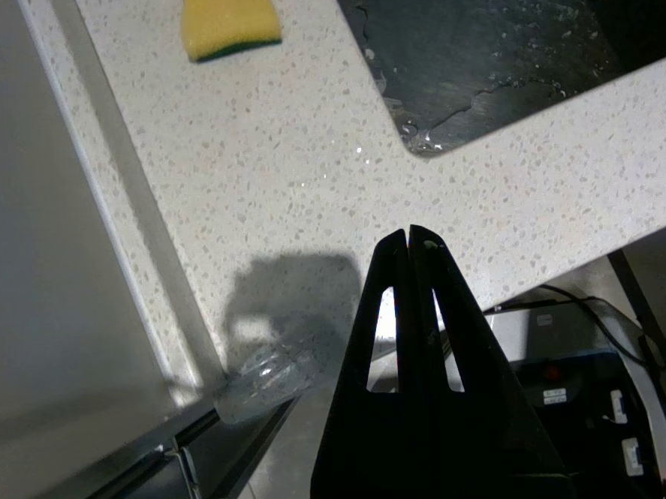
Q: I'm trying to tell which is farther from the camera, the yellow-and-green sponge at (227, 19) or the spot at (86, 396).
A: The yellow-and-green sponge at (227, 19).
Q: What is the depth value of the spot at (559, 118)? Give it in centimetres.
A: 30.6cm.
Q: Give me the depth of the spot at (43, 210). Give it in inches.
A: 8.7in.
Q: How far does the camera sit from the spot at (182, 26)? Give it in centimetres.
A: 31.4cm.
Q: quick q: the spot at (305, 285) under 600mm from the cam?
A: Yes.
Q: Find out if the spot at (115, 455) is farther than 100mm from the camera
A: Yes.
